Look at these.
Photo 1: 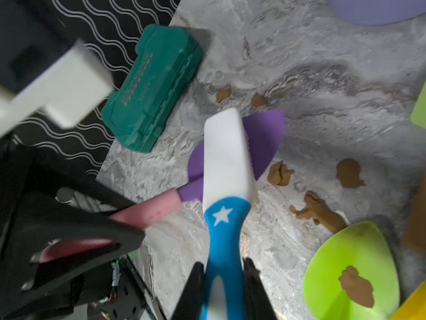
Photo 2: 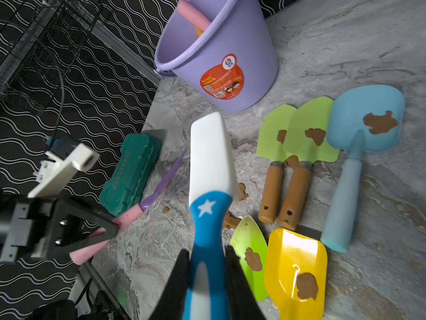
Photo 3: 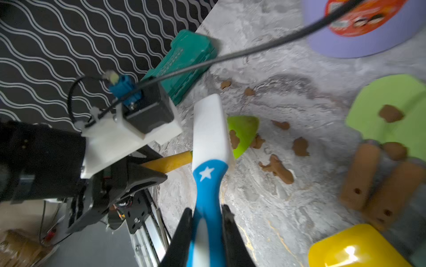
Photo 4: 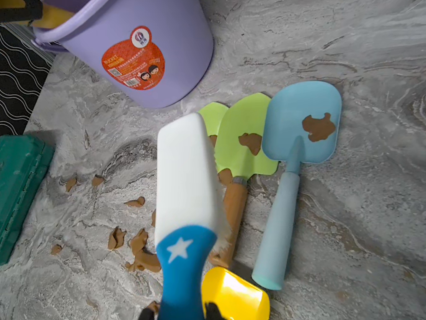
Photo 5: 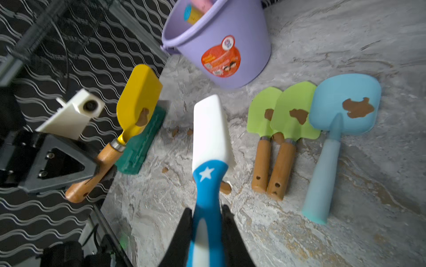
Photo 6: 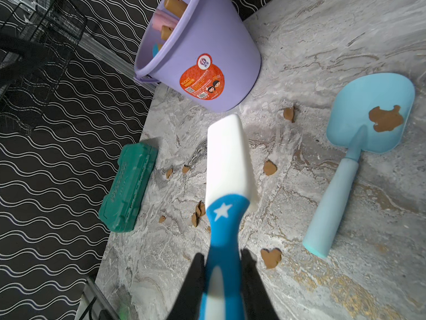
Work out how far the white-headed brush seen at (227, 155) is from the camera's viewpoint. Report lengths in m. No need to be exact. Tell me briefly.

Roughly 0.14 m from the viewpoint.

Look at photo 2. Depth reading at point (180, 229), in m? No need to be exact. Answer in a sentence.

I'd estimate 0.38 m.

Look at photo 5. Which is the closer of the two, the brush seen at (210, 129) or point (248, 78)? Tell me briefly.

Going with the brush seen at (210, 129).

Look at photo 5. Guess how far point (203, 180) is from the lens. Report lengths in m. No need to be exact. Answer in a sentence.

Point (203, 180) sits about 0.10 m away.

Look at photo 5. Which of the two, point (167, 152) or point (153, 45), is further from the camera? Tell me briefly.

point (153, 45)

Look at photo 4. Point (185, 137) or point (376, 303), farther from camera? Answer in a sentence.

Point (376, 303) is farther.

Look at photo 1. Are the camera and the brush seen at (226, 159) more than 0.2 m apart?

No

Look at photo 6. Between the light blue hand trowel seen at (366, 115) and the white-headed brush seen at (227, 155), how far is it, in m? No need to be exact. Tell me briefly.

~0.18 m

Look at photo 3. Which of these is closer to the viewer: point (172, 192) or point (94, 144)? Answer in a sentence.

Point (94, 144) is the nearer one.

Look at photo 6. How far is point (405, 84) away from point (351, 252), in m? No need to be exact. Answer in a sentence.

My estimate is 0.17 m.

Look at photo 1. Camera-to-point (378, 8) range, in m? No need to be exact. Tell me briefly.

Roughly 0.20 m from the viewpoint.

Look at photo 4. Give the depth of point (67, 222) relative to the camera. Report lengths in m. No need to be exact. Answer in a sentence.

The depth is 0.40 m.

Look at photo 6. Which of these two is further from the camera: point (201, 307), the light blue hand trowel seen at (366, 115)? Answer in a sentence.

The light blue hand trowel seen at (366, 115) lies farther out.

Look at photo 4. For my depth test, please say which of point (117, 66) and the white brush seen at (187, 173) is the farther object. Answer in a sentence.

That's point (117, 66).

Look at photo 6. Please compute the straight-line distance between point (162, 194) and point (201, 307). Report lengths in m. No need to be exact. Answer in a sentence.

The distance is about 0.44 m.

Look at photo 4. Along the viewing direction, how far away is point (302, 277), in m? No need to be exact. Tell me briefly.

0.24 m.

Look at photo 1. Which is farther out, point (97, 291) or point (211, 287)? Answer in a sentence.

Point (97, 291) is further away.

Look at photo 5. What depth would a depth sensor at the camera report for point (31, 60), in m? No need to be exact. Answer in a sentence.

The depth is 0.47 m.

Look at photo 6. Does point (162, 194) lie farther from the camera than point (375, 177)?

Yes

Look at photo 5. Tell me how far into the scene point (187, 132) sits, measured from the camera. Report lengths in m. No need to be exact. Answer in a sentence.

It's roughly 0.42 m from the lens.

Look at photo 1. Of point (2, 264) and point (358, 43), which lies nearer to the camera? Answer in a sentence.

The nearer one is point (2, 264).

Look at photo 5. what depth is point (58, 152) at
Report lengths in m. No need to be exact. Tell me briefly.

Approximately 0.19 m.

